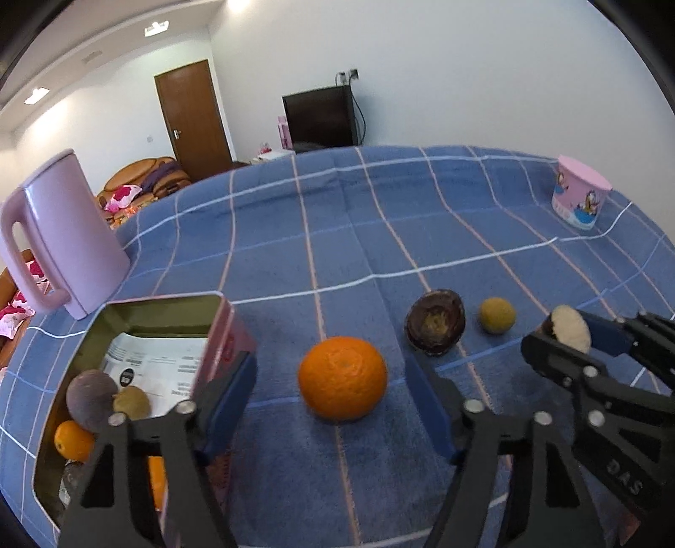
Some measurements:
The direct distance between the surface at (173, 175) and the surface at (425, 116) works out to 2901 mm.
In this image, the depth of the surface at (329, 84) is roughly 1391 mm.
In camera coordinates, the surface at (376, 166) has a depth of 303 mm.
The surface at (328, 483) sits 104 mm from the camera.
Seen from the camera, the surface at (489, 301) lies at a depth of 153 mm.
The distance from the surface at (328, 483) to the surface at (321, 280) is 156 mm.
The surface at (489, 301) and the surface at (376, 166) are 229 mm apart.
